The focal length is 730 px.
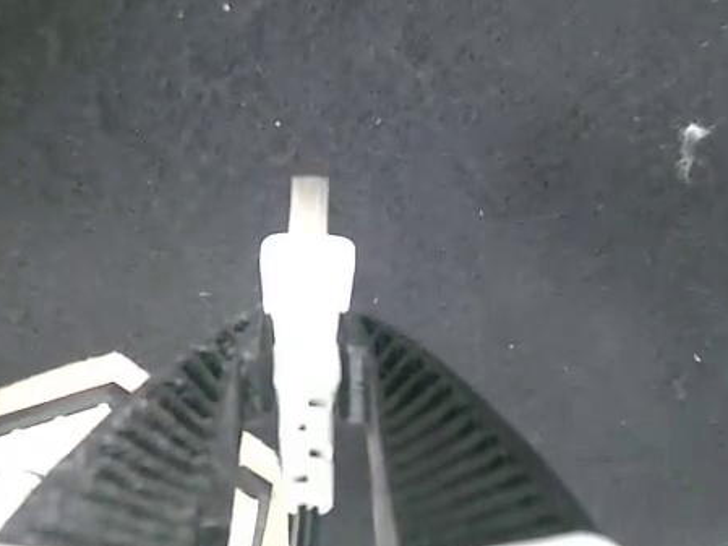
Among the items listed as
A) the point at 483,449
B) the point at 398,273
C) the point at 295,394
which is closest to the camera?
the point at 483,449

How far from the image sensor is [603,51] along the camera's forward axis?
19.1 centimetres

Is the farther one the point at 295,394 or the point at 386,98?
the point at 386,98

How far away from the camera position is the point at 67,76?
19.1 centimetres

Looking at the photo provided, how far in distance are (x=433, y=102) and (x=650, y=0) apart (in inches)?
2.35

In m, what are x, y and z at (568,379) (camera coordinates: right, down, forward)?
(0.064, 0.034, 0.236)

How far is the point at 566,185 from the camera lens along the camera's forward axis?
0.21m

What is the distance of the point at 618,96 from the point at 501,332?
7.7 cm

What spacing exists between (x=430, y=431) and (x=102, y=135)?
139 millimetres

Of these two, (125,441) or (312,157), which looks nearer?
(125,441)

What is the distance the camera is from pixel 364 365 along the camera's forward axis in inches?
4.71

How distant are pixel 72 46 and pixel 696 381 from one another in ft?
0.69

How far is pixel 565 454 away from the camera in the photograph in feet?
0.82

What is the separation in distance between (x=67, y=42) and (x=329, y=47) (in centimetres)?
6.8

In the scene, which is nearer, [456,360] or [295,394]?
[295,394]

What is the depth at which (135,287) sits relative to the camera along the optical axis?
0.717 feet

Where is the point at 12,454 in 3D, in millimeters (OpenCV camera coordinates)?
(-112, 58, 237)

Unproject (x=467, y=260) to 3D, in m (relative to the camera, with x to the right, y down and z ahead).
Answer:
(0.030, -0.004, 0.217)

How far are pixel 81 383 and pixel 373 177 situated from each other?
0.11 metres

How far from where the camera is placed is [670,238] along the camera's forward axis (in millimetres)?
215

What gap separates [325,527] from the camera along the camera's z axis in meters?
0.26

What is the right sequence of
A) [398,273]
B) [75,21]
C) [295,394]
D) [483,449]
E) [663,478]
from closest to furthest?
[483,449] → [295,394] → [75,21] → [398,273] → [663,478]

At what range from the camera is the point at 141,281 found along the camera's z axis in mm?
218
